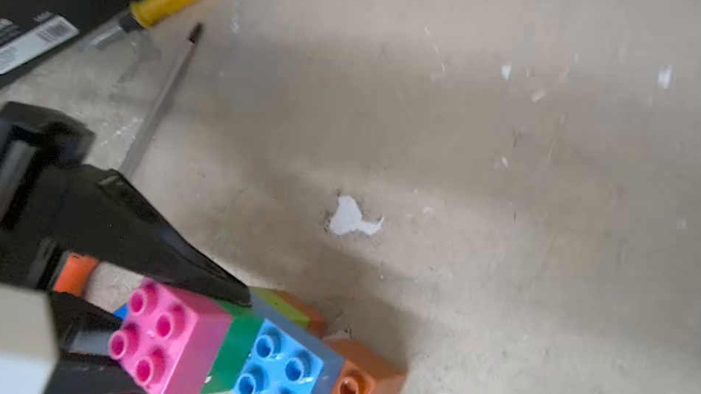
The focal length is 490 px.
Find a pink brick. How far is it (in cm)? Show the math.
Location: (164, 344)
Edges: (123, 323), (213, 363)
Span in the image = sqrt((213 - 123)**2 + (363 - 323)**2) = 98 px
Actual span ~ 3.6 cm
Distance from the camera = focal length * actual span / span in the image = 490 * 3.6 / 98 = 18.0 cm
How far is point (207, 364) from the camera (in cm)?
18.6
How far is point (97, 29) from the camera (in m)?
0.414
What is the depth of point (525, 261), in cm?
23.0
